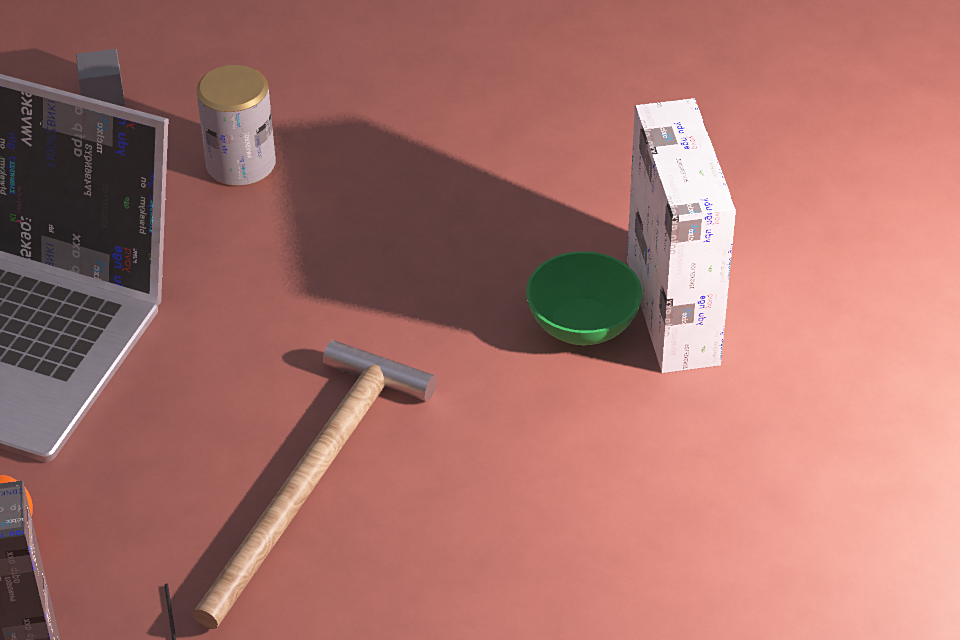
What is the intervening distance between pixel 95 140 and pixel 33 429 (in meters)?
0.29

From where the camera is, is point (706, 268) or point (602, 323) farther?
point (602, 323)

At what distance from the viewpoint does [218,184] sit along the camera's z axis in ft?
7.86

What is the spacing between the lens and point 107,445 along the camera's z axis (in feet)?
7.01

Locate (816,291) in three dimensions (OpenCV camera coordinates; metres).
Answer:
(0.337, -0.029, 2.274)

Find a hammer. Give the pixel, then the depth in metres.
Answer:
(312, 467), 2.085 metres

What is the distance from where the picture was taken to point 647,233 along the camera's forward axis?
7.147 feet

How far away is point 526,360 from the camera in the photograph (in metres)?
2.21

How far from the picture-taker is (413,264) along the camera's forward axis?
7.567ft

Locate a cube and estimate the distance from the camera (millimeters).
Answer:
[100,76], 2452 millimeters

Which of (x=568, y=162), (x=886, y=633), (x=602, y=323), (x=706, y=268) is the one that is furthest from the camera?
(x=568, y=162)

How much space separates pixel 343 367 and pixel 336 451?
10.7 cm

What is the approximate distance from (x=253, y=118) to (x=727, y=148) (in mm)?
507

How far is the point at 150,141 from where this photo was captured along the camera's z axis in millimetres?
2171

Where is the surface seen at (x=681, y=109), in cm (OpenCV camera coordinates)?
(19.1, -20.0, 215.4)

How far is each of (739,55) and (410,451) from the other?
2.244 feet

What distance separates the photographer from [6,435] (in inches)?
83.94

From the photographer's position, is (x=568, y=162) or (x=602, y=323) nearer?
(x=602, y=323)

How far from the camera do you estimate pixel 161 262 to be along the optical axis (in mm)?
2235
